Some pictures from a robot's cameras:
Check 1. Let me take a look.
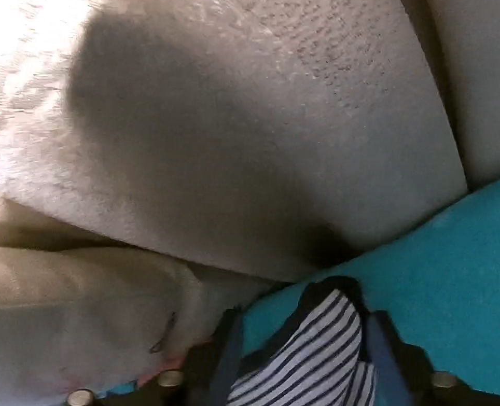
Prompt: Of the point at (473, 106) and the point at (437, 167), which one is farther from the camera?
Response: the point at (437, 167)

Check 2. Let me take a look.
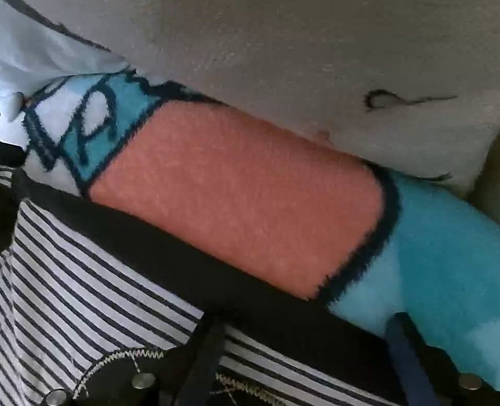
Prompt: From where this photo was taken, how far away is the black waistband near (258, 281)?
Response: roughly 4.8 inches

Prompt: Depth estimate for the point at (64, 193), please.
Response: roughly 6.6 inches

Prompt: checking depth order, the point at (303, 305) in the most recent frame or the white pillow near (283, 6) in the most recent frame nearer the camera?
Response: the white pillow near (283, 6) in the most recent frame

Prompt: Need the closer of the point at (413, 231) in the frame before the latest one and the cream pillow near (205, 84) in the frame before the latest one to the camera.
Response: the cream pillow near (205, 84) in the frame before the latest one

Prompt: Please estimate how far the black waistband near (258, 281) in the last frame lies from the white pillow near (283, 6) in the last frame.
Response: roughly 3.7 inches

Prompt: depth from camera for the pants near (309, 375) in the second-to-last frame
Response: roughly 4.8 inches

